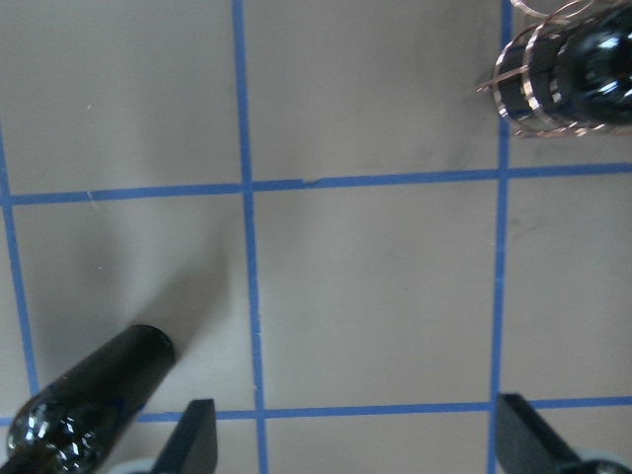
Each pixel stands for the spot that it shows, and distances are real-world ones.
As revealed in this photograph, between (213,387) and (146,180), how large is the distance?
0.22 metres

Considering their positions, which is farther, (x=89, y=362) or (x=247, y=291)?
(x=247, y=291)

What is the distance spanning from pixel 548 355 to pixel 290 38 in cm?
40.0

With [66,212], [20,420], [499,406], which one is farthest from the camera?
[66,212]

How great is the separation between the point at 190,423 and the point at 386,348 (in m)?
0.36

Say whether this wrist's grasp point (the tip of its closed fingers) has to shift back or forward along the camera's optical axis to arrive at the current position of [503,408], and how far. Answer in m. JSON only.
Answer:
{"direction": "back", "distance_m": 0.021}

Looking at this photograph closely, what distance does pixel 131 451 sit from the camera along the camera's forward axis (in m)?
0.50

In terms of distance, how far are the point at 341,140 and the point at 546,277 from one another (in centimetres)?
24.2

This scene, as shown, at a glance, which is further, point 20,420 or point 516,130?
point 516,130

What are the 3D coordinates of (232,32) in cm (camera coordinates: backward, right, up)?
(-41.9, -7.8, 18.7)

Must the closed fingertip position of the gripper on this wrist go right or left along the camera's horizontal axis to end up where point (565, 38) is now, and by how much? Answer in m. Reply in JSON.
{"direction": "right", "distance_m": 0.143}

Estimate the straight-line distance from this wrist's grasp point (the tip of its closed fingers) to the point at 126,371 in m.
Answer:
0.29

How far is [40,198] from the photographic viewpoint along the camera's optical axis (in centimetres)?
45.1

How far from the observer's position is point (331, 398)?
478 mm

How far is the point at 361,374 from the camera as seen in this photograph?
0.47 m

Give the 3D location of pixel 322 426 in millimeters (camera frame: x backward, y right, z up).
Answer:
(-484, 5, -199)

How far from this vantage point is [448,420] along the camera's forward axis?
1.572ft

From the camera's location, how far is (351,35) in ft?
1.37

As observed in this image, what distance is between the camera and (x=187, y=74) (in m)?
0.43

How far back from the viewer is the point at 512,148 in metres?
0.43

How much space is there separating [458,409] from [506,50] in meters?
0.35

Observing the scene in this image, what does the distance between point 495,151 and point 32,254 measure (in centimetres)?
46.6

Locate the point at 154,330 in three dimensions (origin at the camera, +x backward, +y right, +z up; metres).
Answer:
(-0.463, -0.165, -0.094)

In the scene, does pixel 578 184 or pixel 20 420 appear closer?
pixel 20 420

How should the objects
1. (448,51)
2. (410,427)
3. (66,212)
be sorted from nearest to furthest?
(448,51) < (66,212) < (410,427)

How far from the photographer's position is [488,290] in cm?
45.5

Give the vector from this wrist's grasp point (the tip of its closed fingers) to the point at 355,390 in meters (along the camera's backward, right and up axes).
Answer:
(-0.316, 0.026, -0.101)
